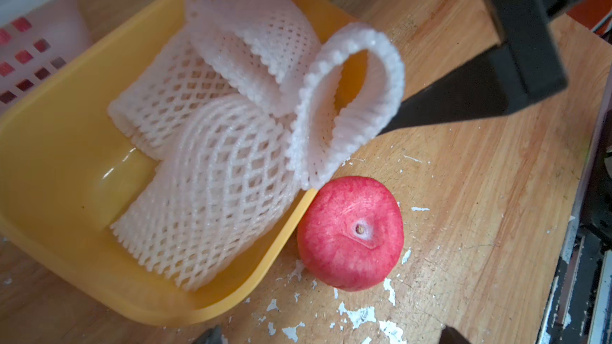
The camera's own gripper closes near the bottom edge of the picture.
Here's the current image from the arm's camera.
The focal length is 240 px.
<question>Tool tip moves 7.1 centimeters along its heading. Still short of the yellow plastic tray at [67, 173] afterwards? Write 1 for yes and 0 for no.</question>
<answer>1</answer>
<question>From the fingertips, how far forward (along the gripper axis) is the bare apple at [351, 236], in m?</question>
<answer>About 0.059 meters</answer>
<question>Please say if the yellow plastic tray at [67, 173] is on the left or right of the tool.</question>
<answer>Left</answer>
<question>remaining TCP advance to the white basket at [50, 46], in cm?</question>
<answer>About 9.6 centimeters</answer>
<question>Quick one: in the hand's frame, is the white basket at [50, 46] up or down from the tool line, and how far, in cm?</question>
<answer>Up: 10.2 centimeters</answer>
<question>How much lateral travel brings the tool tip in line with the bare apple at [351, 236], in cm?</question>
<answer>Right: 1.3 centimeters</answer>
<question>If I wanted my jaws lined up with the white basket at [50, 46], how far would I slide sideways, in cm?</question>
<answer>Left: 15.8 centimeters</answer>
